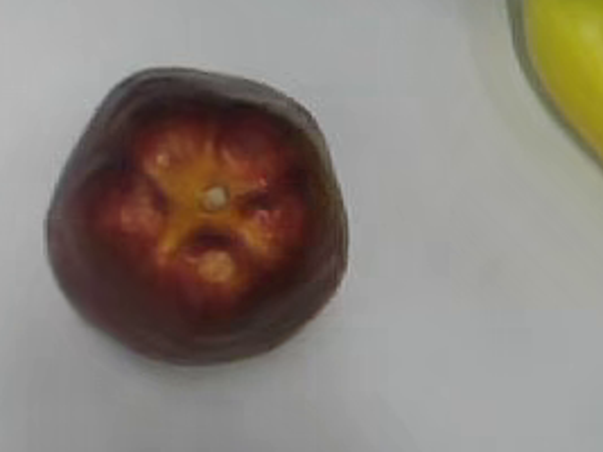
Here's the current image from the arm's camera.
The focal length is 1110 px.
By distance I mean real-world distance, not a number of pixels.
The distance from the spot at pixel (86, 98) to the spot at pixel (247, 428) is ten centimetres.
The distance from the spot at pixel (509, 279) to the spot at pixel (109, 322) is thirteen centimetres.
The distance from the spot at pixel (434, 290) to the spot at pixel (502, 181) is four centimetres.
